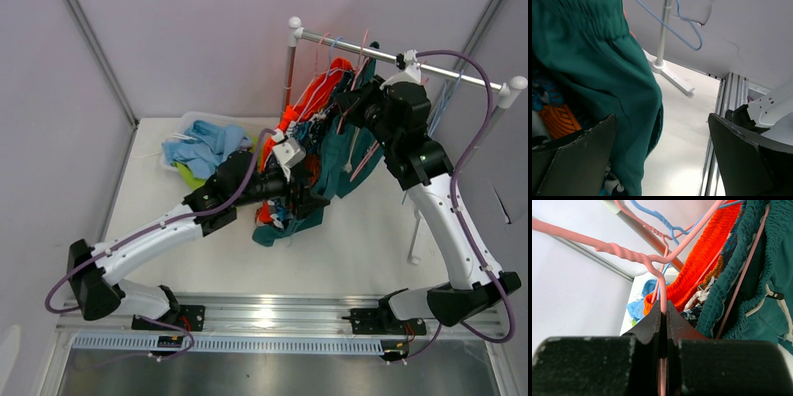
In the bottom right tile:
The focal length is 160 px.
Given the orange shorts located at x=703, y=261 and the spot at pixel x=623, y=327, return the one closer to the camera. Format: JSON
Answer:
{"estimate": "orange shorts located at x=703, y=261"}
Estimate the distance between the camera and the spot at pixel x=582, y=285. (in centimetres) Format: JSON
Answer:
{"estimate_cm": 77.9}
What's the distance from my viewpoint to the spot at pixel x=694, y=206, in centimetres? Format: JSON
Answer:
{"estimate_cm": 45.7}
